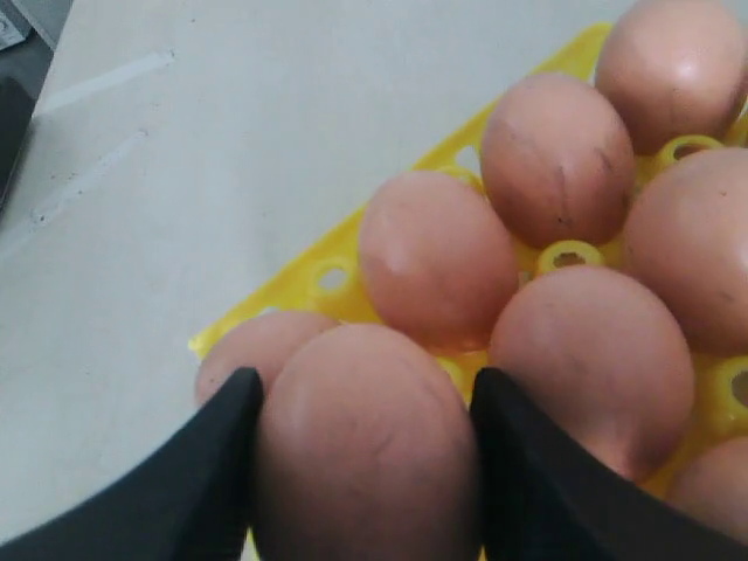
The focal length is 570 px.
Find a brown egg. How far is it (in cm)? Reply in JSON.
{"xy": [367, 472], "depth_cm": 8.5}
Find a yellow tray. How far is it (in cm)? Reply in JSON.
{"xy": [320, 281], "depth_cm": 17.9}
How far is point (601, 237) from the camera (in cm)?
16.0
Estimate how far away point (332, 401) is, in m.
0.090
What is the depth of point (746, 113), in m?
0.166
